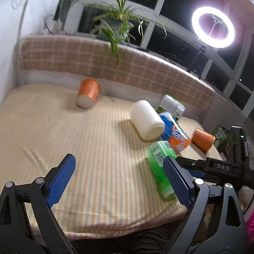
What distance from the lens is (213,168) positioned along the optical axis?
0.140 metres

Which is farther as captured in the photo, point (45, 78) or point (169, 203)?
point (45, 78)

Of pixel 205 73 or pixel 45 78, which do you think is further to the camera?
pixel 205 73

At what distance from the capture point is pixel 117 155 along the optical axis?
262 millimetres

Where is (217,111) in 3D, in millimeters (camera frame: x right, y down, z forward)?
(607, -96, 632)

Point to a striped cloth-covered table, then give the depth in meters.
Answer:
(39, 136), 0.214 meters

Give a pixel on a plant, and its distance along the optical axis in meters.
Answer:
(115, 25), 0.365 meters

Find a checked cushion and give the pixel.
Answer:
(119, 66)

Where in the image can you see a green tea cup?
(160,170)

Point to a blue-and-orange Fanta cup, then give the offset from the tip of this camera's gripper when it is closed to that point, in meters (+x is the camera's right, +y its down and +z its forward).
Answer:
[175,135], offset (0.143, -0.009, 0.179)

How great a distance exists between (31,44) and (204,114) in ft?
3.072

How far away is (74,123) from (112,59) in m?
0.254

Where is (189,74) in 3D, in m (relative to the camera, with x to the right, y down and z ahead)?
(0.303, -0.244, 0.474)

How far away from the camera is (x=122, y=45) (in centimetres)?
37.0

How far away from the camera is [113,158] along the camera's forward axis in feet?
0.824

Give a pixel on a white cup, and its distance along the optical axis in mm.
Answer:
(146,122), 299 mm

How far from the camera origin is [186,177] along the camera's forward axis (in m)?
0.078

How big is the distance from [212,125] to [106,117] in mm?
787

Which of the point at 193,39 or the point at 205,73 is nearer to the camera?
the point at 193,39

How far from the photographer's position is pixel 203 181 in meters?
0.069

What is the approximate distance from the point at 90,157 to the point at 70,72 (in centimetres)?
32.4

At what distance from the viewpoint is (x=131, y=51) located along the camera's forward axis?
0.361 m

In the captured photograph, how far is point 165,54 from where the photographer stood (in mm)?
1071
